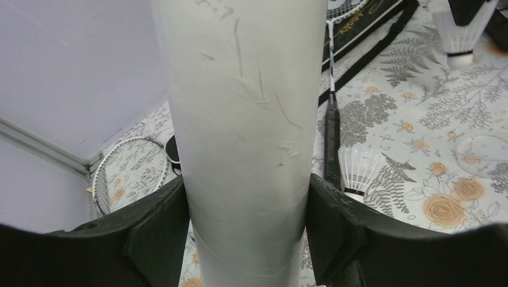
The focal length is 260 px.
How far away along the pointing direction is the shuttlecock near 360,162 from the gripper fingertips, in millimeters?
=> That'd be 117 mm.
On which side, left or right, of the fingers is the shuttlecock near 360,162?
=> Right.
